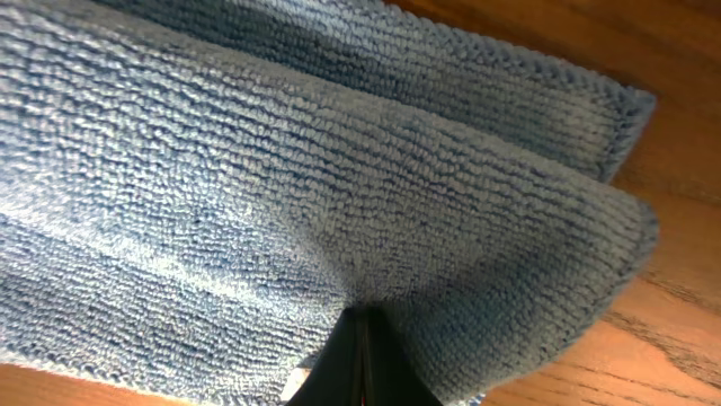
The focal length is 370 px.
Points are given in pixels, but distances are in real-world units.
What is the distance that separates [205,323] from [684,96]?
120 millimetres

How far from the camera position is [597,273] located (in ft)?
0.261

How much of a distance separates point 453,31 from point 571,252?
0.053 m

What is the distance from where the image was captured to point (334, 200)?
0.076 meters

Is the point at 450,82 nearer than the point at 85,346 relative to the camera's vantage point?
Yes

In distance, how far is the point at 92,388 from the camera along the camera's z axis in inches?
4.64

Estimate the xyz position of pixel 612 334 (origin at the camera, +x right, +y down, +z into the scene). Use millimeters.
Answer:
(70, 36, 99)

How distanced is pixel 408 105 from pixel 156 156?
0.169 feet

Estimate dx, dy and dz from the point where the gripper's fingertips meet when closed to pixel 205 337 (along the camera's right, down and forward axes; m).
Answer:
(-0.041, 0.002, 0.003)

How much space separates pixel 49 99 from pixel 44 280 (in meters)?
0.050

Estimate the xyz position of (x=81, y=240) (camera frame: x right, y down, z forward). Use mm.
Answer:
(-66, 9, 87)

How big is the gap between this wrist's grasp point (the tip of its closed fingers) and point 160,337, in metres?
0.053

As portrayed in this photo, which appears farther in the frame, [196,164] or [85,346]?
[85,346]

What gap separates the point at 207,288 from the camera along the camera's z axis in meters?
0.091

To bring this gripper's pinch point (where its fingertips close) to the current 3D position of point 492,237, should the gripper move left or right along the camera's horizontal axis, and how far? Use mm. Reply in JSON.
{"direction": "right", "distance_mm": 30}

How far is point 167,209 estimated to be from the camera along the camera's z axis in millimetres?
78

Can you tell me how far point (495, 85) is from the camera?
73 mm

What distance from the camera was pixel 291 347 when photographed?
0.323ft

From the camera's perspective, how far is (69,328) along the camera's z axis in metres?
0.096

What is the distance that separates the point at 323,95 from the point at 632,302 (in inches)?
3.70

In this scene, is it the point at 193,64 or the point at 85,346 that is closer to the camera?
the point at 193,64

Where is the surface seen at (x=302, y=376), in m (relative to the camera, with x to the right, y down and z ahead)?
(-0.015, 0.049, 0.102)

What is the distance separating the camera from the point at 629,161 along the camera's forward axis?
78mm

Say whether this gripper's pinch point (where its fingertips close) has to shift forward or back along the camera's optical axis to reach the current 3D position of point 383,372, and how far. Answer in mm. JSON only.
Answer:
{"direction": "back", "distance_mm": 34}
